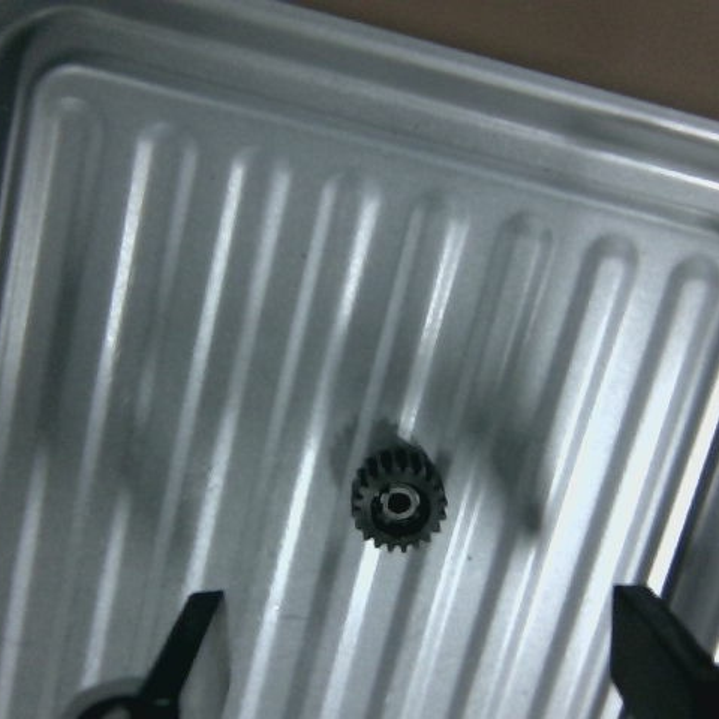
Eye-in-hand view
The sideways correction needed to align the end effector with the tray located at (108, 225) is 7 cm to the left.
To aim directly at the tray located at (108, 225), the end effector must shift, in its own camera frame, up.
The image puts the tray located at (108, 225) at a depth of 15 cm.
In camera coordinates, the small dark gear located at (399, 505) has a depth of 16 cm.
